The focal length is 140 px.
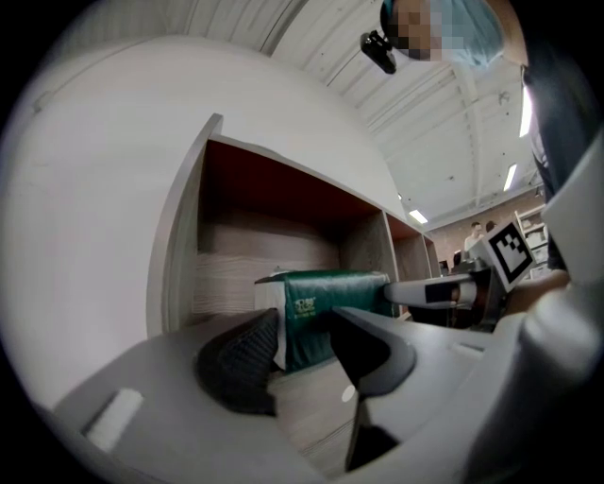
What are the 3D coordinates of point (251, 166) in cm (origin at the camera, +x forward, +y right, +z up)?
(15.6, -6.2, 9.0)

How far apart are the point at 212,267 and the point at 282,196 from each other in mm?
158

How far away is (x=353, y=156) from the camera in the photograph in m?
0.605

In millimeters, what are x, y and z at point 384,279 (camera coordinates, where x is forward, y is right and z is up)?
(163, 103, -48)

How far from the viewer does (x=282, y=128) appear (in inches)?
15.22

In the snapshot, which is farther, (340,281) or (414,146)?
(414,146)

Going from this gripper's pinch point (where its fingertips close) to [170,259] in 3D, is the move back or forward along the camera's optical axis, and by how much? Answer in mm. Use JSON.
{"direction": "back", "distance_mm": 29}

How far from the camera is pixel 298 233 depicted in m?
0.306

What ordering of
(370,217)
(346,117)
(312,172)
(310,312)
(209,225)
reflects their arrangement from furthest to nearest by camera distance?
(346,117)
(370,217)
(209,225)
(312,172)
(310,312)

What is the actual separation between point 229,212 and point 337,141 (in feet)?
1.961

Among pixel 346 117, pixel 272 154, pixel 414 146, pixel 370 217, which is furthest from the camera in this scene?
pixel 414 146

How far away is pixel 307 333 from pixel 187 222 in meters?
0.147

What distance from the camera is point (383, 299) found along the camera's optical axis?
153mm

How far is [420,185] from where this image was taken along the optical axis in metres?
2.265

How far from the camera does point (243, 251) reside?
0.762 ft

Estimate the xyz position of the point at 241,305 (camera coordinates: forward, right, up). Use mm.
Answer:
(204, -98, -103)

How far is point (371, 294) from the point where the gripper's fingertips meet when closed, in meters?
0.074

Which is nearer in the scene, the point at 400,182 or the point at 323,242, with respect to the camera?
the point at 323,242

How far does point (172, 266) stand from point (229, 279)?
0.428 feet

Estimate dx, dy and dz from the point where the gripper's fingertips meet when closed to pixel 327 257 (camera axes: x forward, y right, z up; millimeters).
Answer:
(222, 52, 15)

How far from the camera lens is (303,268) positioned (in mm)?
287

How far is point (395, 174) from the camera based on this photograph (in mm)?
2083

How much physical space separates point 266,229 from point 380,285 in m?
0.214

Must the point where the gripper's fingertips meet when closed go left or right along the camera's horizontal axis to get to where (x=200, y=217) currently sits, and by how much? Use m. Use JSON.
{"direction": "left", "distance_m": 0.158}

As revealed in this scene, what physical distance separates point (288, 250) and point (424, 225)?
5114 mm

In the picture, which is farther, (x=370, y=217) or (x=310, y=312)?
(x=370, y=217)

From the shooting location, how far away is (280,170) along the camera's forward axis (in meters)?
0.166
